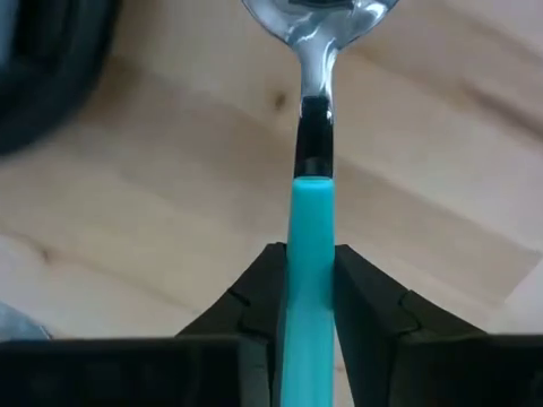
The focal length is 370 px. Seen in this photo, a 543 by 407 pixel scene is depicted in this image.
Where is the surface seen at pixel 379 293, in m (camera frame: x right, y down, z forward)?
(0.022, 0.018, 0.073)

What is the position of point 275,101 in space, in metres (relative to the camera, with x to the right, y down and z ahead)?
(0.001, -0.036, 0.131)

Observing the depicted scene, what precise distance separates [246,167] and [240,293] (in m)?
0.076

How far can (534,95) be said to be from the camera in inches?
4.81

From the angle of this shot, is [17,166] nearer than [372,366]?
No

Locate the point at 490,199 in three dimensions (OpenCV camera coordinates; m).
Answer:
(0.086, -0.002, 0.140)

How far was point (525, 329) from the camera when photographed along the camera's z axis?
0.538 ft

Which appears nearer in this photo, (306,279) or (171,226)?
(306,279)

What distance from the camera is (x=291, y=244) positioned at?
0.098 meters

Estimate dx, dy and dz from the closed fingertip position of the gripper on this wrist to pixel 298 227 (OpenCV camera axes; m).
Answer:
(-0.007, -0.012, -0.011)

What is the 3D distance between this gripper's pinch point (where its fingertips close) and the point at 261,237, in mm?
50

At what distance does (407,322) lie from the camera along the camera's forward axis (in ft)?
0.204

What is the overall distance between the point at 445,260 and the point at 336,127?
75 mm

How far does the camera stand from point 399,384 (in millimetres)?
59

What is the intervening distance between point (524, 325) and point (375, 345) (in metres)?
0.139

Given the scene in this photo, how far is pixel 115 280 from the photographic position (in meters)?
0.171

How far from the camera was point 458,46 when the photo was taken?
0.386 ft

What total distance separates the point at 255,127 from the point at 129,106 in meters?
0.046

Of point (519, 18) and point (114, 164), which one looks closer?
point (519, 18)

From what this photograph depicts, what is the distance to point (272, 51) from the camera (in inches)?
4.84

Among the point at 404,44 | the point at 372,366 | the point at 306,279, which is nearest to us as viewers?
the point at 372,366

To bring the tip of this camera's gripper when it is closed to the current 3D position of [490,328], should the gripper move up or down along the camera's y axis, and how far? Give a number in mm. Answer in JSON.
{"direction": "down", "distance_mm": 39}

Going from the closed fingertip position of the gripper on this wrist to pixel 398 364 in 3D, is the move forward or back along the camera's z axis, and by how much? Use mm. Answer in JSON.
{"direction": "back", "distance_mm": 50}

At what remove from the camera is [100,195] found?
0.500ft

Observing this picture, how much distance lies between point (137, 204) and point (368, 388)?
115 millimetres

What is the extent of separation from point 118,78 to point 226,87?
3.9 centimetres

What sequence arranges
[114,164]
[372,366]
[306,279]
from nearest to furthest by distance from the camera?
[372,366] < [306,279] < [114,164]
